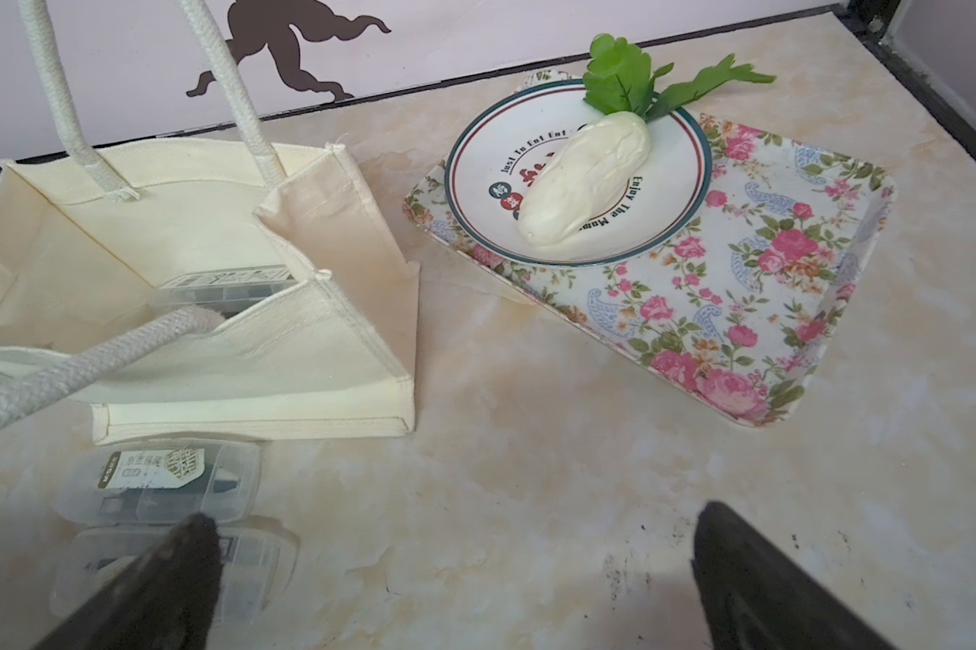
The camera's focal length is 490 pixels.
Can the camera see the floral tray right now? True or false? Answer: True
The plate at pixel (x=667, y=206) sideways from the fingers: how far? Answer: Right by 147 mm
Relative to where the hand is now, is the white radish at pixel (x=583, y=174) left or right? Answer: Right
